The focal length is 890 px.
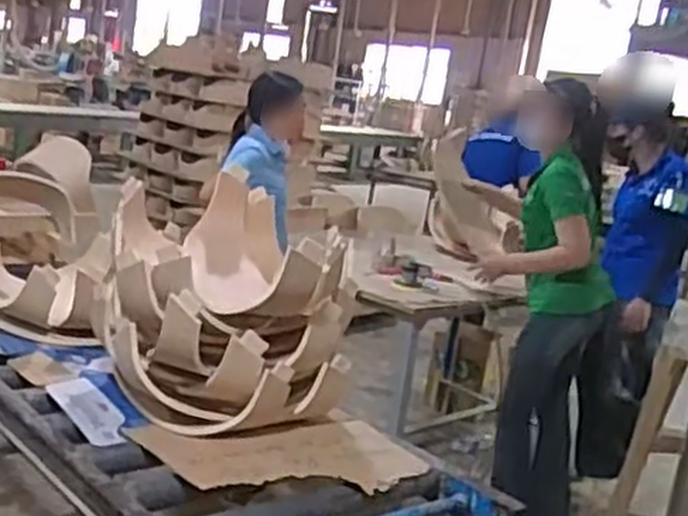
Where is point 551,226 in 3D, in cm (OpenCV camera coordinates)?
(59.4, -9.1, 266.1)

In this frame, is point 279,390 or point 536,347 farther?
point 536,347

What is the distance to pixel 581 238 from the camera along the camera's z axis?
2.63 metres

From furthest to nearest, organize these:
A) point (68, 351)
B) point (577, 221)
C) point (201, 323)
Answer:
point (577, 221) → point (68, 351) → point (201, 323)

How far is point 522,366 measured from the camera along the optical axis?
114.85 inches

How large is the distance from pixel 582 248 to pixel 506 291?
332 millimetres

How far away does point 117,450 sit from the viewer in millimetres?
1608

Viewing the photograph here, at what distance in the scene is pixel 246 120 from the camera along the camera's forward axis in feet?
9.09

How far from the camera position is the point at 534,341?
2.88 m

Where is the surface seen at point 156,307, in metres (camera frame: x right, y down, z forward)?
(-0.345, 0.091, 1.609)

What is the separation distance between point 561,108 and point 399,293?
747 millimetres

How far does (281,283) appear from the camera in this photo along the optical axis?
1.57 meters

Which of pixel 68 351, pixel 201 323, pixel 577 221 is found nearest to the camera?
pixel 201 323

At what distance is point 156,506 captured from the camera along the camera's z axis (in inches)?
57.80

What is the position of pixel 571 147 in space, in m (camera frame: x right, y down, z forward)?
(0.674, -0.331, 2.758)

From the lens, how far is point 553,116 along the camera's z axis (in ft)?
9.20

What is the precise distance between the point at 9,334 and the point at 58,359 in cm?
19.0

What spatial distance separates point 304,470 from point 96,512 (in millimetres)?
371

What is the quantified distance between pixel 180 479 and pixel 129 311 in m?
0.34

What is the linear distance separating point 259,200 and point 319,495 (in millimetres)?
692

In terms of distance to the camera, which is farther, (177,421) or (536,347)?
(536,347)

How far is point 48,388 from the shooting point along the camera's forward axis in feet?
5.86

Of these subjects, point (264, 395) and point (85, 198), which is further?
point (85, 198)
